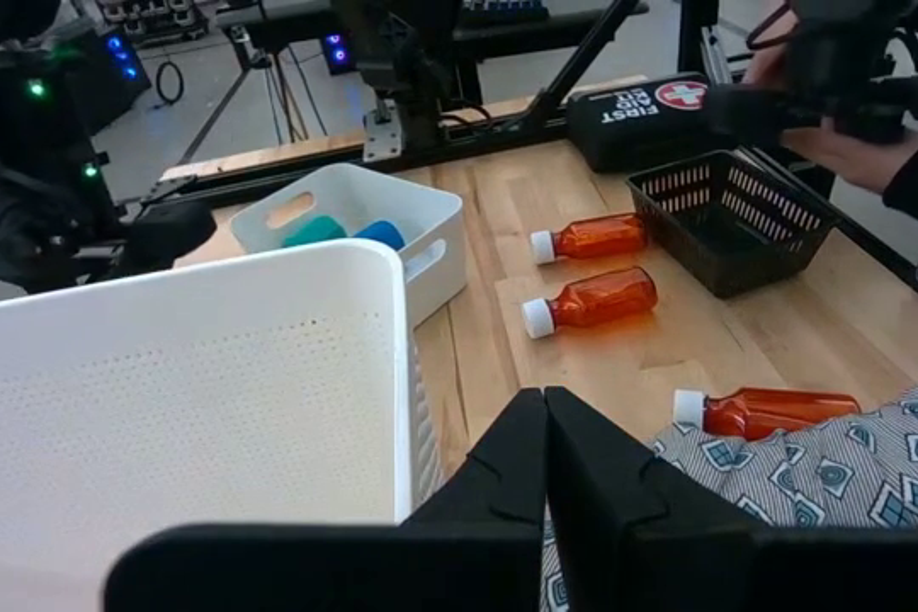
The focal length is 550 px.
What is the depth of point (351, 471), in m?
0.228
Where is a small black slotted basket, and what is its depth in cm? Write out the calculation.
Pixel: (740, 226)
Endpoints: (649, 170), (799, 270)
Size in pixels = √((799 − 649)² + (270 − 170)²) = 180 px
Actual size ≈ 16.7 cm
Depth = focal length × actual size / size in pixels = 550 × 16.7 / 180 = 51.0 cm
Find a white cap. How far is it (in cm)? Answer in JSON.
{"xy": [536, 308], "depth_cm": 43.4}
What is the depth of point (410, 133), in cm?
72.4
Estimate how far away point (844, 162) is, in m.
0.384
